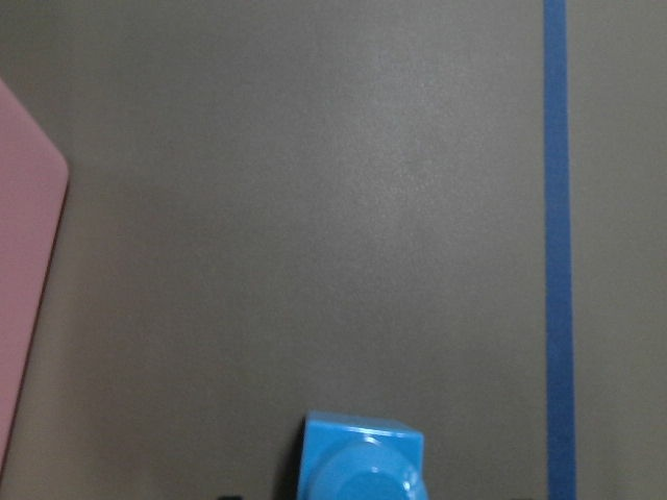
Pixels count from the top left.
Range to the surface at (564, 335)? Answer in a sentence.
That's 174 millimeters.
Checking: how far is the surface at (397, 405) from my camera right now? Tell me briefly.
164 millimeters, roughly.
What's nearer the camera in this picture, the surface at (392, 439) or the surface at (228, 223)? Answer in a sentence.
The surface at (392, 439) is nearer.
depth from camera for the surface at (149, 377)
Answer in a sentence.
I'd estimate 160 millimeters.
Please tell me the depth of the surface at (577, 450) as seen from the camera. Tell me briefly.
About 165 millimeters.
